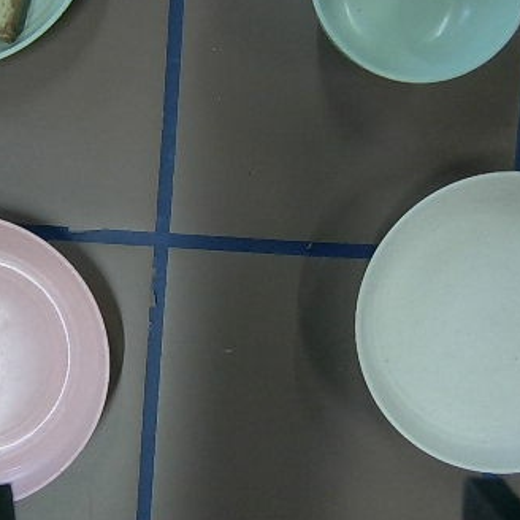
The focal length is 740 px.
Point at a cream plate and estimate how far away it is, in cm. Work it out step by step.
Pixel: (509, 306)
Edge pixels: (506, 173), (506, 471)
Size in the image = 471 − 173 = 298 px
Real size ≈ 19.8 cm
Depth = focal length × real size ÷ size in the image = 740 × 19.8 ÷ 298 = 49.2 cm
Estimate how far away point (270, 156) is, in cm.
50.2
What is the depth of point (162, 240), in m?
0.51
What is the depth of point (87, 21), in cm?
49.5
